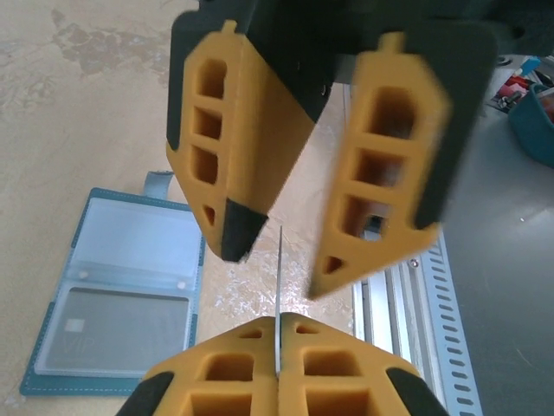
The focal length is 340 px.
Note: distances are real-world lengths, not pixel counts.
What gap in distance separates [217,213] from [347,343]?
4.9 centimetres

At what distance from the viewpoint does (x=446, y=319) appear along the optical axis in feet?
1.151

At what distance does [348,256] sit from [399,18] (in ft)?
0.171

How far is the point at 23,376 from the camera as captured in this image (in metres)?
0.211

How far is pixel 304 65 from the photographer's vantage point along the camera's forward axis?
0.371ft

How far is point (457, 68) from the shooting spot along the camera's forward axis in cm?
6.3

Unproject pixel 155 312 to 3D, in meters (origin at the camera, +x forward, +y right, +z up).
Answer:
(0.254, -0.089, -0.081)

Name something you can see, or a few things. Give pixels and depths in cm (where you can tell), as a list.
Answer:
- card holder [121,295]: 25.3 cm
- thin credit card [279,277]

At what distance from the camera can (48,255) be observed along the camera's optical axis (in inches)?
10.12

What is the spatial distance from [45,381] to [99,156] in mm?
193

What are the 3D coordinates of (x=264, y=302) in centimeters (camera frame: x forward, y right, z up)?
(29.6, -0.8, -8.5)

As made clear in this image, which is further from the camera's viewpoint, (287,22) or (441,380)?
(441,380)

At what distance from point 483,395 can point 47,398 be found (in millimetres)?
363

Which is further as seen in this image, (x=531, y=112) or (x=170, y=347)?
(x=531, y=112)

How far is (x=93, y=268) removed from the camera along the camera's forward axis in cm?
25.7

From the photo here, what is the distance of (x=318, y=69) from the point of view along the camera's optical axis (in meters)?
0.124

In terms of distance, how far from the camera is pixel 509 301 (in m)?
0.395

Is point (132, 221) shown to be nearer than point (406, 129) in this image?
No
